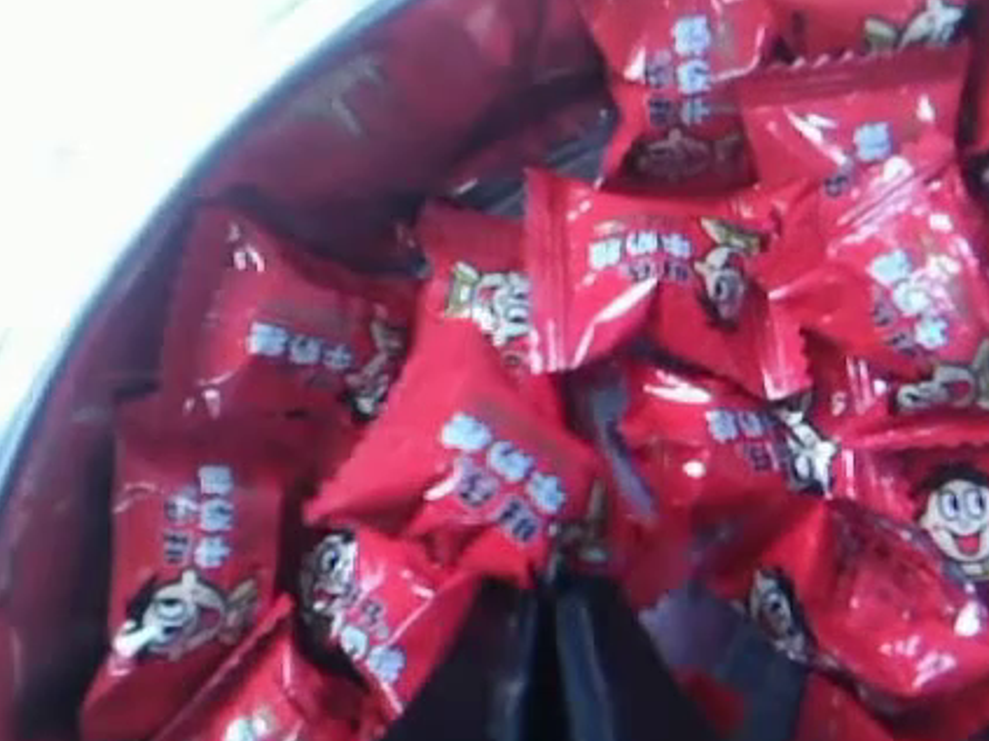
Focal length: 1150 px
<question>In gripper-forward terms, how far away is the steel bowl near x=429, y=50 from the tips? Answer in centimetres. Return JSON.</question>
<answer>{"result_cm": 5.2}</answer>
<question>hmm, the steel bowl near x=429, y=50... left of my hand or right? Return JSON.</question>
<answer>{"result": "left"}</answer>
